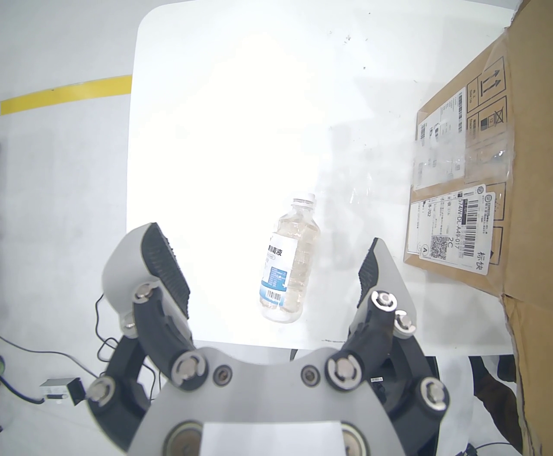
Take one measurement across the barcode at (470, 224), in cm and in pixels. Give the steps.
True size ≈ 5.5 cm
Edge pixels: (468, 256), (473, 199)
Size in the image = sqrt((473 - 468)^2 + (256 - 199)^2) = 57 px
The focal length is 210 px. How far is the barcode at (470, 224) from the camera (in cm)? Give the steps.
Distance = focal length * true size / size in the image = 210 * 5.5 / 57 = 20.3 cm
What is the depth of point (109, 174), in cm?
100.7
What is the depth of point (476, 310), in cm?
30.7
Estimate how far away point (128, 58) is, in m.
1.00
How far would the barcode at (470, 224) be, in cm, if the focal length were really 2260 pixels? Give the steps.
Distance = focal length * true size / size in the image = 2260 * 5.5 / 57 = 218.1 cm
